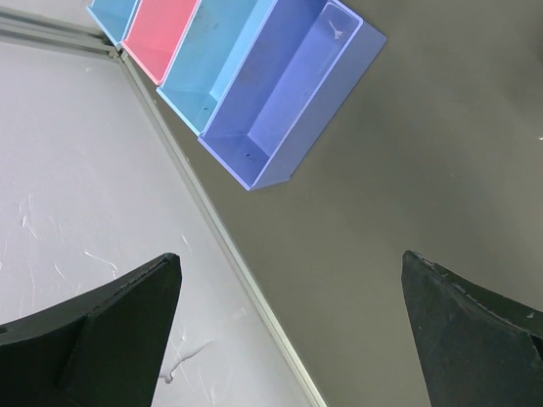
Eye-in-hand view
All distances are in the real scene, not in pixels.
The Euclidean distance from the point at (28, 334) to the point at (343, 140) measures 0.327 metres.
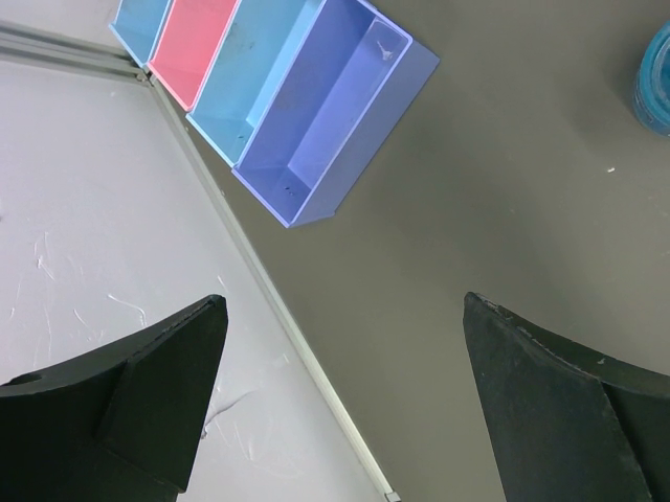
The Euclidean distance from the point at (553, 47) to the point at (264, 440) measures 0.435 metres.
